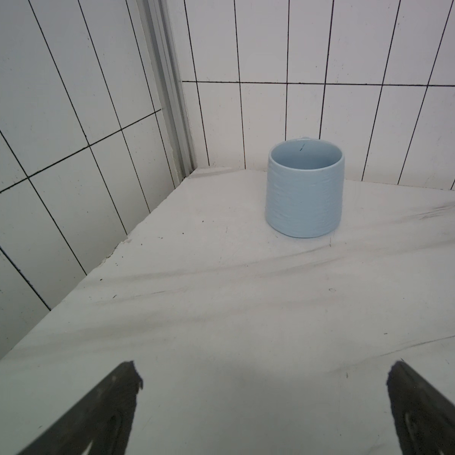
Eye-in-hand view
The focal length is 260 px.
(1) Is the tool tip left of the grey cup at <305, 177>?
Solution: Yes.
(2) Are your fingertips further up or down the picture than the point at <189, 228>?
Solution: Down.
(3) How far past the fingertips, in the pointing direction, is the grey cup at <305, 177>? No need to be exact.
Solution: ~8 inches.
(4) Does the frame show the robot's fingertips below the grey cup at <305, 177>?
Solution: Yes.
